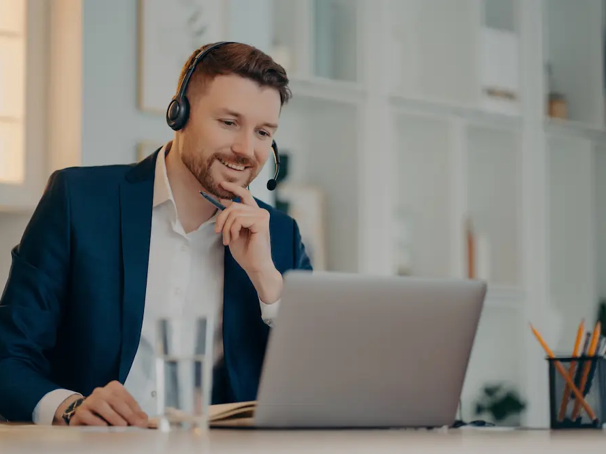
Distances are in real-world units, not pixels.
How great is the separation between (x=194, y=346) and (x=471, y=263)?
5.55m

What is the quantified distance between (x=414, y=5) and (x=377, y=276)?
572 cm

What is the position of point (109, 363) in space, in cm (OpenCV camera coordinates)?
(-37, 26, 313)

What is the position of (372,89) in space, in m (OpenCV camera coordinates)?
(0.28, -0.56, 6.64)

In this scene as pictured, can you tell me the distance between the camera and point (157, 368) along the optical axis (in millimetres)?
1777

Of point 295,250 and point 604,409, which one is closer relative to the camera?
point 604,409

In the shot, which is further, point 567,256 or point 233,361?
point 567,256

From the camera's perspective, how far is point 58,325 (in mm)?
3187

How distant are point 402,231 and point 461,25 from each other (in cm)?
95

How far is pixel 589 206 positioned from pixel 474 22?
142 centimetres

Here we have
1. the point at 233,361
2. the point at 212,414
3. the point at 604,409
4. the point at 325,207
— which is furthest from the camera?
the point at 325,207

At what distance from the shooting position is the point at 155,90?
523cm

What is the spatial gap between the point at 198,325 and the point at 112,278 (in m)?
1.44

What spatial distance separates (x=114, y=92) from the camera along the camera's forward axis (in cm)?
512

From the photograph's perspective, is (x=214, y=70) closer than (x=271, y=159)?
Yes

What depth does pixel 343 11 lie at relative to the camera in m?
6.81

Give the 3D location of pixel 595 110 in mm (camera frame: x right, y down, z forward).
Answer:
(1457, -581, 8178)

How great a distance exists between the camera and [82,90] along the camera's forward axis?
16.3ft

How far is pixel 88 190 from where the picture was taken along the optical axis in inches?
129

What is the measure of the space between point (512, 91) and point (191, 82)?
4359 mm

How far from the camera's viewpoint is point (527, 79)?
7549 millimetres

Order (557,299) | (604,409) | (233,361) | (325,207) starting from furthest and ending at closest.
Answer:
1. (557,299)
2. (325,207)
3. (233,361)
4. (604,409)

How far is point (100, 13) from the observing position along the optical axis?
16.7 feet
